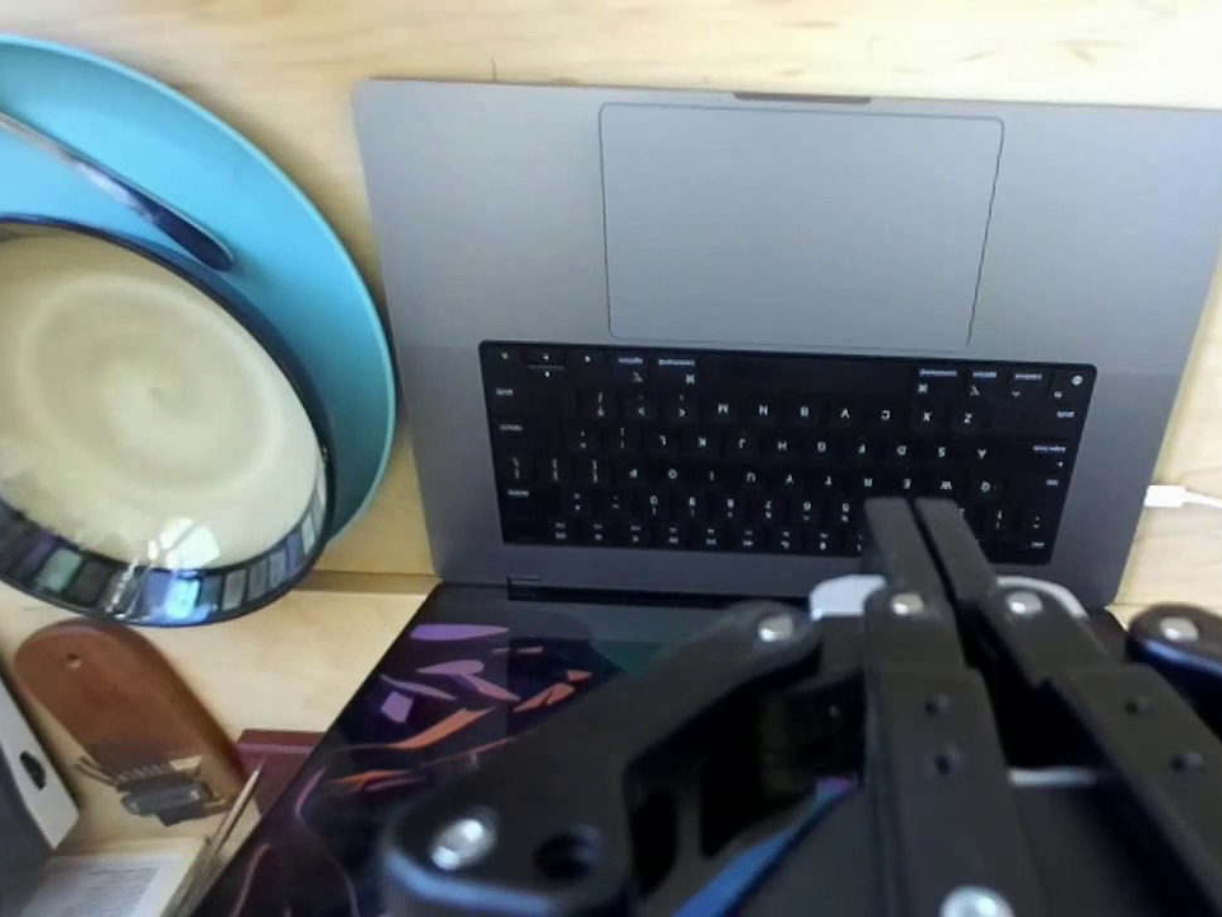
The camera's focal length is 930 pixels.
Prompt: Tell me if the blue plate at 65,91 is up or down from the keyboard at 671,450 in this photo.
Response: up

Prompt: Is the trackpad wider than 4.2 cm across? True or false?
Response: True.

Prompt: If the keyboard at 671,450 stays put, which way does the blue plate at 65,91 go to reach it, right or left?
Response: right

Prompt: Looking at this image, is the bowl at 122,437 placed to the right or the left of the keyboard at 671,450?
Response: left

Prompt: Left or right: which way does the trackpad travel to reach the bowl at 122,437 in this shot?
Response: left

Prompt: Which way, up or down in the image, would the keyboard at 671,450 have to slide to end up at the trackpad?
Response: up

